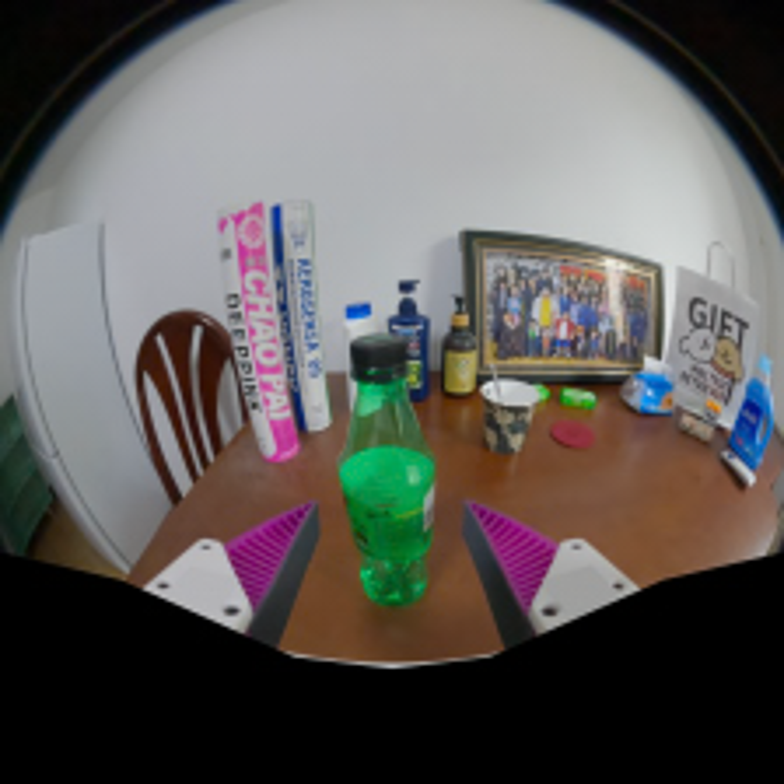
<question>Out of the green bottle seen at x=386, y=467 and the cup, which is closer in?</question>
<answer>Between the green bottle seen at x=386, y=467 and the cup, the lens is nearest to the green bottle.</answer>
<question>Tell me the width of the green bottle seen at x=386, y=467 in the real world.</question>
<answer>The breadth of the green bottle seen at x=386, y=467 is about 0.054 metres.</answer>
